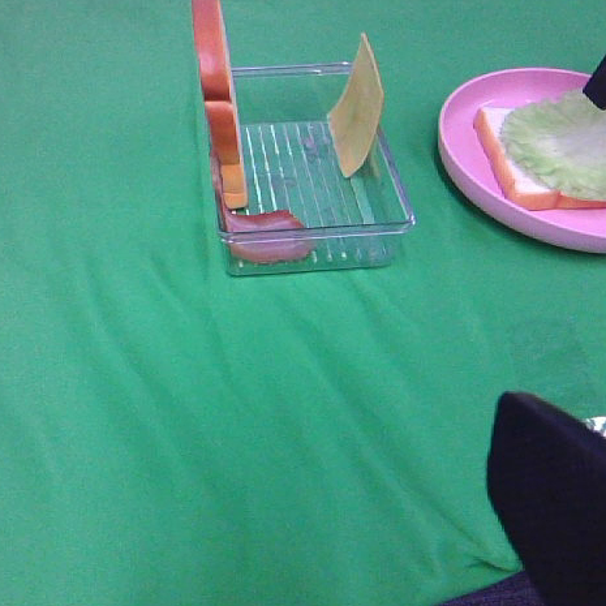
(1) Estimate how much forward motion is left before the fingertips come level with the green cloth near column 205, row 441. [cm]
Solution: approx. 21.8 cm
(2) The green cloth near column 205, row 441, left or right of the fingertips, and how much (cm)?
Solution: 1.2 cm left
